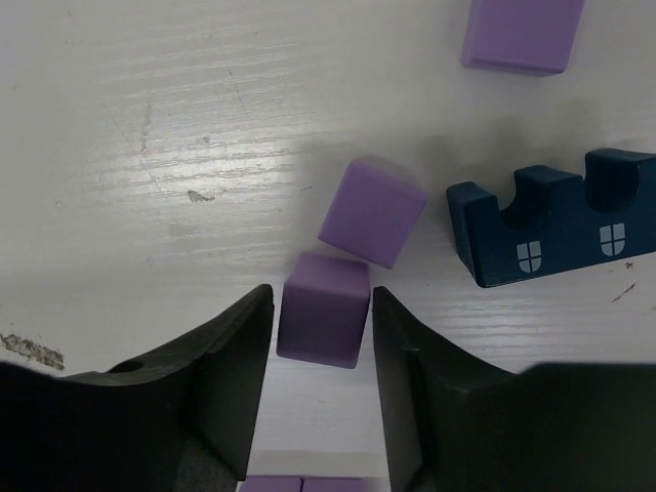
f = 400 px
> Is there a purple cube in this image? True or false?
true
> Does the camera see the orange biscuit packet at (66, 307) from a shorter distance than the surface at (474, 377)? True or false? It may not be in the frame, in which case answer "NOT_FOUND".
NOT_FOUND
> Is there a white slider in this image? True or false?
false
